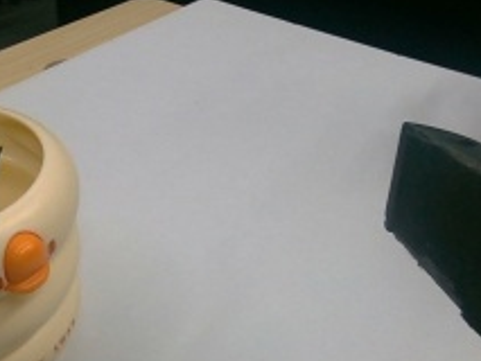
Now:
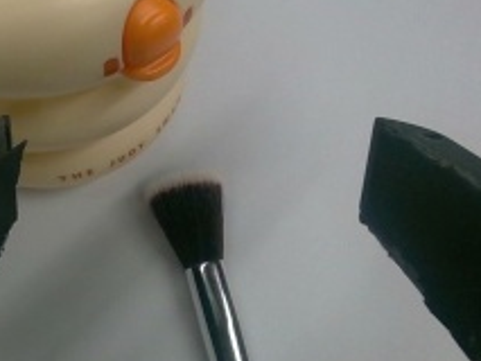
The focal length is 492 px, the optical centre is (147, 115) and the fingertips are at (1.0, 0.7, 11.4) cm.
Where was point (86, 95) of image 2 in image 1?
out of view
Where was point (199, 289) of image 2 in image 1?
out of view
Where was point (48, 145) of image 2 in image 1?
out of view
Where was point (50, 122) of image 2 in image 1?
out of view
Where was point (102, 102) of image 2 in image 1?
[0, 317]
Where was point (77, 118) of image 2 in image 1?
out of view
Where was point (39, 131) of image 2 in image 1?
out of view
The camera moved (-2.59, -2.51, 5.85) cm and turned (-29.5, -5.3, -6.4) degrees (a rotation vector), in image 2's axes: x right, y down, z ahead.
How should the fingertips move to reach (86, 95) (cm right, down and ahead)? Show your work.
Same point in image 1: out of view, so can't triangulate
Estimated depth ≈ 12.4 cm
Right of the camera = (x - centre x) · depth / focal length = (86 - 147) · 12.4 / 492 = -1.5 cm
Down from the camera = (y - centre y) · depth / focal length = (95 - 115) · 12.4 / 492 = -0.5 cm
From the fingertips = (right, down, depth) - fingertips = (-1.5, -0.5, 12.4) - (1.0, 0.7, 11.4) = (-2.5, -1.2, 1.0) cm
Between the fingers? maybe
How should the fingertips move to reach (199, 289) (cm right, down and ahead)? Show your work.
Same point in image 1: out of view, so can't triangulate
Estimated depth ≈ 16.2 cm
Right of the camera = (x - centre x) · depth / focal length = (199 - 147) · 16.2 / 492 = 1.7 cm
Down from the camera = (y - centre y) · depth / focal length = (289 - 115) · 16.2 / 492 = 5.7 cm
From the fingertips = (right, down, depth) - fingertips = (1.7, 5.7, 16.2) - (1.0, 0.7, 11.4) = (0.7, 5.0, 4.8) cm
Between the fingers? no
